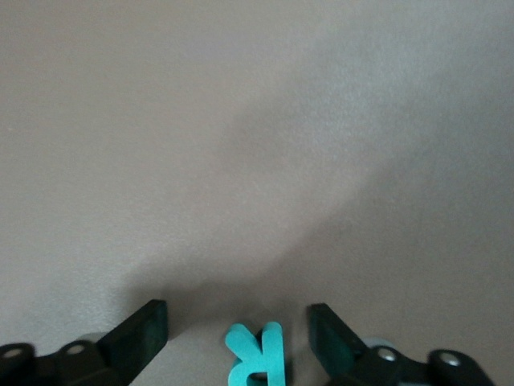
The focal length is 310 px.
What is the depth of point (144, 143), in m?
0.148
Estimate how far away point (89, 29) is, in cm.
15.1
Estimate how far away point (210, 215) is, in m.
0.146
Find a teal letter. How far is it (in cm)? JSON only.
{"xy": [254, 359], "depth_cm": 13.6}
